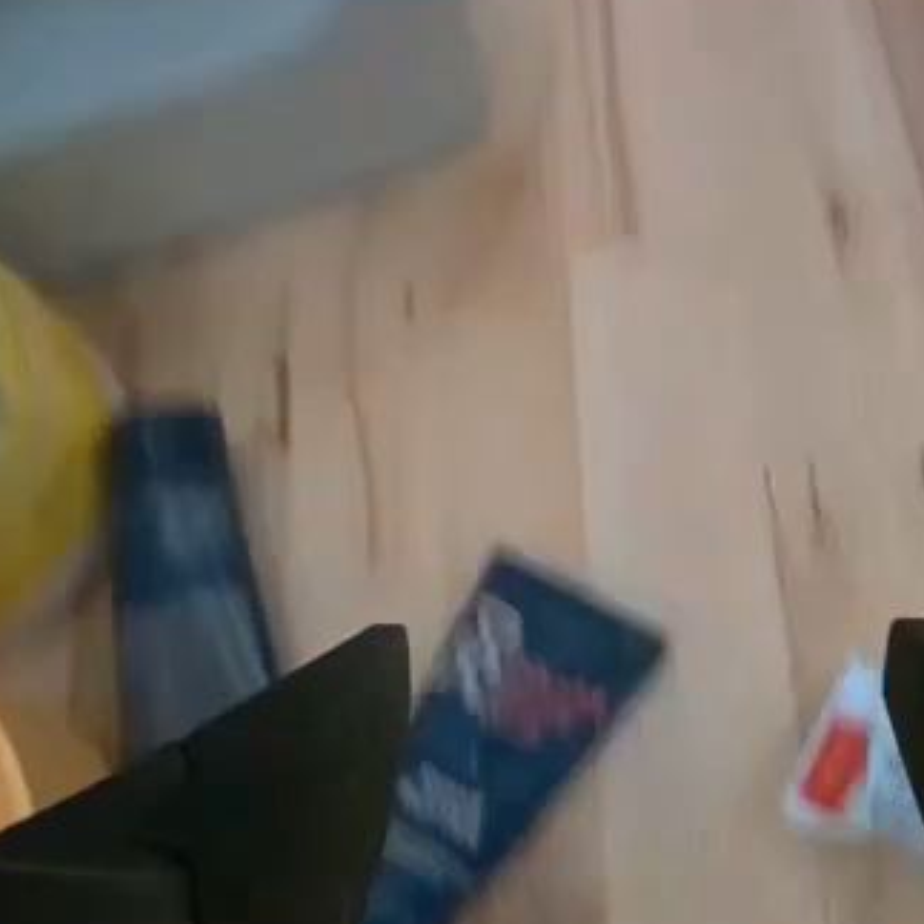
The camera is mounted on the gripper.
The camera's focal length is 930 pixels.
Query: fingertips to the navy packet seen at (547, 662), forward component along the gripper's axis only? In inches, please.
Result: 3.2 in
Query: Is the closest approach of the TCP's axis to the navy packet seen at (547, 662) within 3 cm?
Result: no
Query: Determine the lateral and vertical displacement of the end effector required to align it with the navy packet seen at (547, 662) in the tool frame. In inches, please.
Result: left 0.6 in; down 2.0 in
